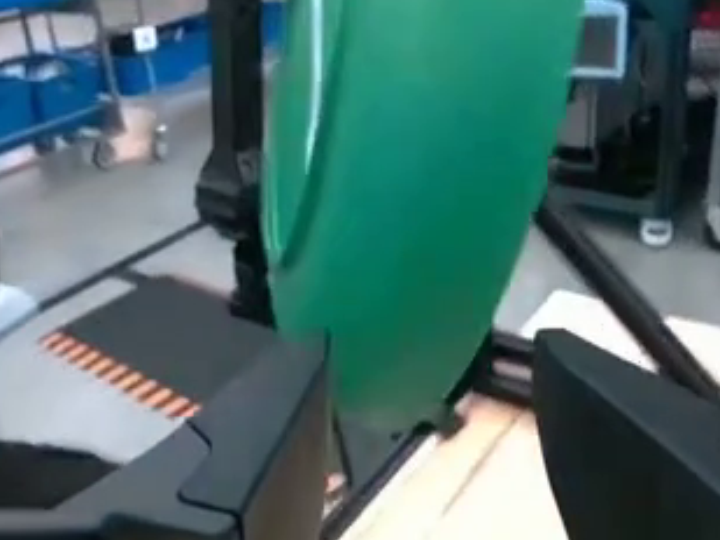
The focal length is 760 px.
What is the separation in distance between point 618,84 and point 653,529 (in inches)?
99.24

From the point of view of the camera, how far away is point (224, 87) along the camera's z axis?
2.124ft

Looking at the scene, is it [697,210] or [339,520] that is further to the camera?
[697,210]

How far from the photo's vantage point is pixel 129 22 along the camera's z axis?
316.5cm

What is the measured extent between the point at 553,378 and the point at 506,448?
517 millimetres

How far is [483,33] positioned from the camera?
9.6cm

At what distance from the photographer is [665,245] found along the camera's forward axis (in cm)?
257.6

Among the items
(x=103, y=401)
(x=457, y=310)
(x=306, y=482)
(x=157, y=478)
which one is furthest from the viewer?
(x=103, y=401)

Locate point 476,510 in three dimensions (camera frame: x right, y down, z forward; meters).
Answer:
(0.082, 0.169, 0.538)

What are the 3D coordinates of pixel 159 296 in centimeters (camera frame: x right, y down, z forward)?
(-65.7, 8.5, 247.9)

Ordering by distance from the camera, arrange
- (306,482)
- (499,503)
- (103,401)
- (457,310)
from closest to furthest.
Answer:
(306,482) < (457,310) < (499,503) < (103,401)

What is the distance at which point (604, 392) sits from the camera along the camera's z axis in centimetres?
8.3

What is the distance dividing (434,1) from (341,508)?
1.652ft

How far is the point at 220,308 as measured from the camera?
2.38m

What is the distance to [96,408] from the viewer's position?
1985 millimetres

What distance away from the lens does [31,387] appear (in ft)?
6.90

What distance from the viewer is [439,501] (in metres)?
0.55

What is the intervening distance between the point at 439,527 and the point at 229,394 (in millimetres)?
483

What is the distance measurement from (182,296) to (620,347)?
77.37 inches

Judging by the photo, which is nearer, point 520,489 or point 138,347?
point 520,489

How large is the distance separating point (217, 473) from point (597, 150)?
9.201ft

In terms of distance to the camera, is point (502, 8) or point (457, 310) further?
point (457, 310)

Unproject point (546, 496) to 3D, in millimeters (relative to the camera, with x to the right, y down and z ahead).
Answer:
(132, 160, 541)
